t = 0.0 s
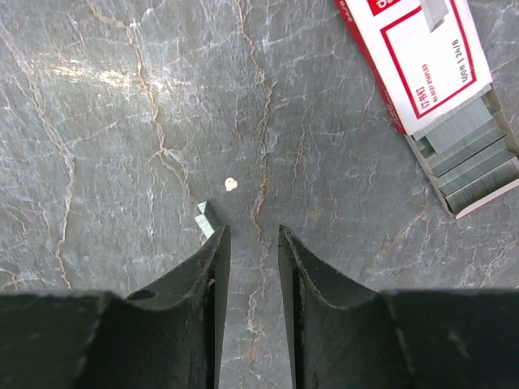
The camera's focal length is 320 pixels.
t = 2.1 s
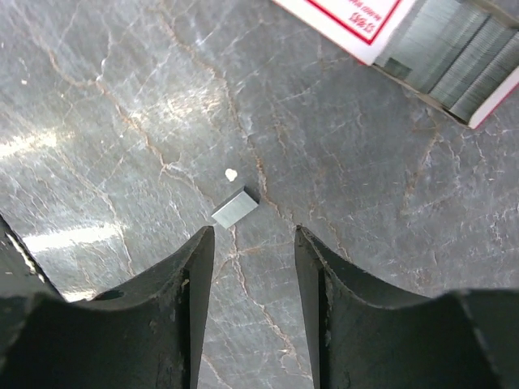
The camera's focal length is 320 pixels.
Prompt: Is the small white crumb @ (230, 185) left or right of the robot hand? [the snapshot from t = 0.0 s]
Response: left

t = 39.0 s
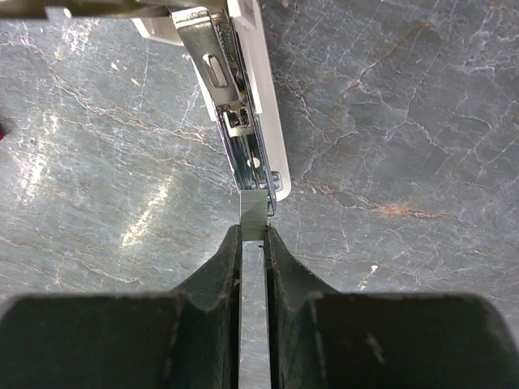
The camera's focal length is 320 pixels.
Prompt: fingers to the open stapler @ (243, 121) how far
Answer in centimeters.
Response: 5 cm

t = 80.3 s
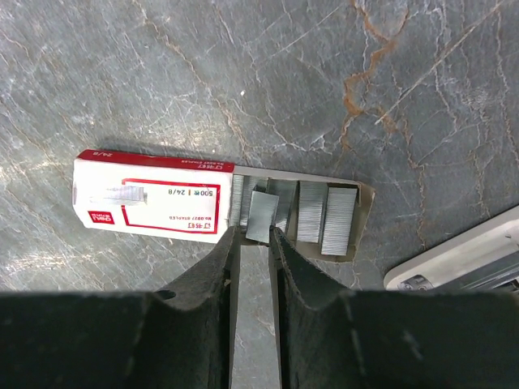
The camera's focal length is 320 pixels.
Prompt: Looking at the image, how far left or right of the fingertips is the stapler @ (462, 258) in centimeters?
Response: right: 10 cm

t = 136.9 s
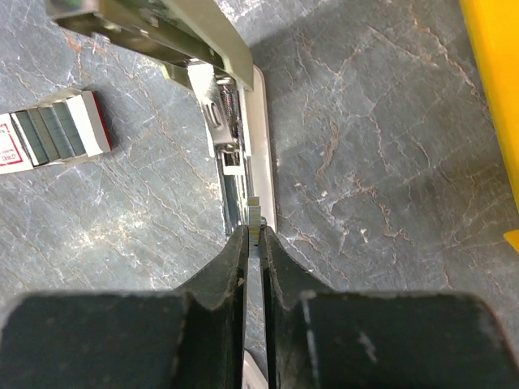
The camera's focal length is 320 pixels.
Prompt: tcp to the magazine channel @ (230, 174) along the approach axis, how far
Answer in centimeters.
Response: 3 cm

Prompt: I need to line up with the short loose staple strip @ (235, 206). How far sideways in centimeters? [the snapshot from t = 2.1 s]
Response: left: 1 cm

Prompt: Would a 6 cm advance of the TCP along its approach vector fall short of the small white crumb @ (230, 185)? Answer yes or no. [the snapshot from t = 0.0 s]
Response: no

